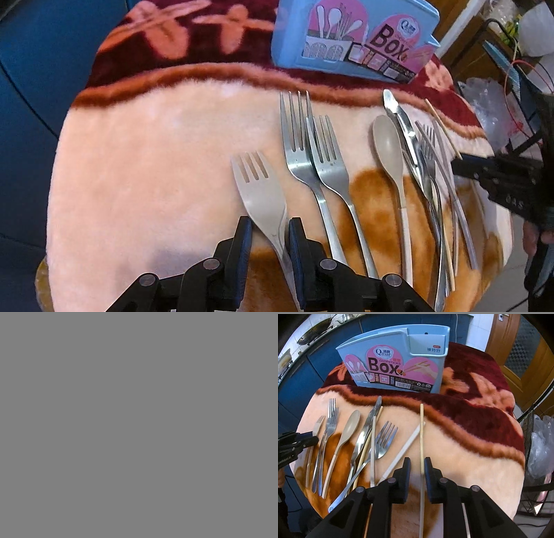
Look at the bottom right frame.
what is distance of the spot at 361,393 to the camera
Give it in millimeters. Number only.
179

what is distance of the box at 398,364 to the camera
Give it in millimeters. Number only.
125

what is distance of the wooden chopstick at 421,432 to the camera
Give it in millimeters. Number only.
138

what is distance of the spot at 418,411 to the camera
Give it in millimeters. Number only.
153

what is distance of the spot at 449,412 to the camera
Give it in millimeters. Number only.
150

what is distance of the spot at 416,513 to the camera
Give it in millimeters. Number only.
100

